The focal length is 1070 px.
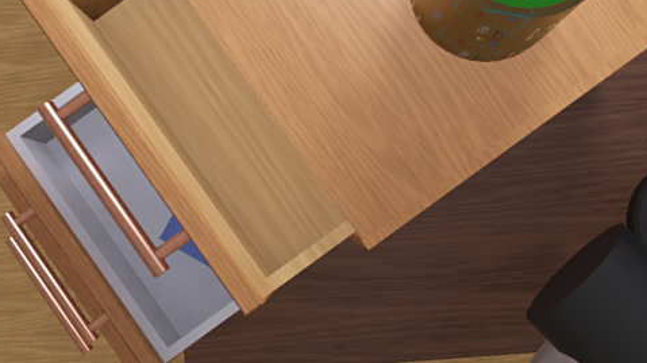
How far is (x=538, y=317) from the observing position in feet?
2.513

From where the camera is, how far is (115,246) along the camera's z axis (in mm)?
877

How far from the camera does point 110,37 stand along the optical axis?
68.0 cm

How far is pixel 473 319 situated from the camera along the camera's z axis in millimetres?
1100

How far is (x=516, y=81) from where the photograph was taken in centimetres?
57.5

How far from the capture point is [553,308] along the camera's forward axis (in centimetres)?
75.3

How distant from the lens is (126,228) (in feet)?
2.044

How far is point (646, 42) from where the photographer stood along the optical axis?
57.5 cm
